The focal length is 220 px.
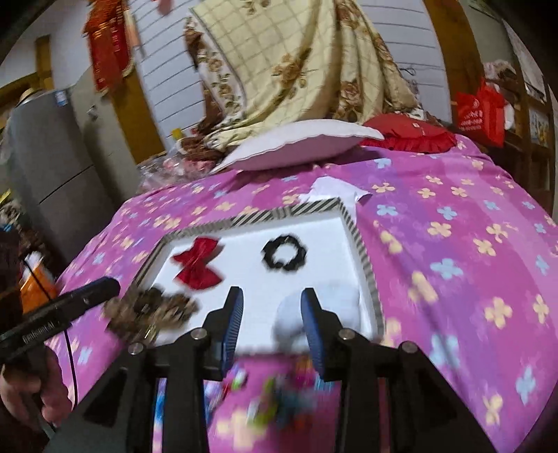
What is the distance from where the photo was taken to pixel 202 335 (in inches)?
2.94

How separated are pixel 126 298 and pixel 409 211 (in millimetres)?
461

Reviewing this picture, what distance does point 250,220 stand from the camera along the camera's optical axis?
0.350 metres

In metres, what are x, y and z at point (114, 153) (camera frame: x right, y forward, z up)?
(-1.236, 1.276, 0.675)

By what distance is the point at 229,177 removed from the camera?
663 mm

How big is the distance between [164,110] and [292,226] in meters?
1.266

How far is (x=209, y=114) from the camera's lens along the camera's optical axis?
2.940 feet

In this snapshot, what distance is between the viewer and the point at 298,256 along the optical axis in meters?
0.272

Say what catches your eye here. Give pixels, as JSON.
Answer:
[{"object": "pink floral bedspread", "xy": [453, 216]}]

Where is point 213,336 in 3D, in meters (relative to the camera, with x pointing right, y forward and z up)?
(-0.022, 0.078, -0.040)

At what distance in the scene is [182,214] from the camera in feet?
1.756

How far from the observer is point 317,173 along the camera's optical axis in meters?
0.481

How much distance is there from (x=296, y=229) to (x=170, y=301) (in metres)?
0.214

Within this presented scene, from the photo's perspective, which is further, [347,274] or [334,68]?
[334,68]

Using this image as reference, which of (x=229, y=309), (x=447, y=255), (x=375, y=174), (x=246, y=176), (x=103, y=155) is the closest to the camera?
(x=229, y=309)

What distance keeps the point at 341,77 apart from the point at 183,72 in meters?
0.879

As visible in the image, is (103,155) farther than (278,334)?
Yes

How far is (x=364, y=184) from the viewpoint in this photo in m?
0.402
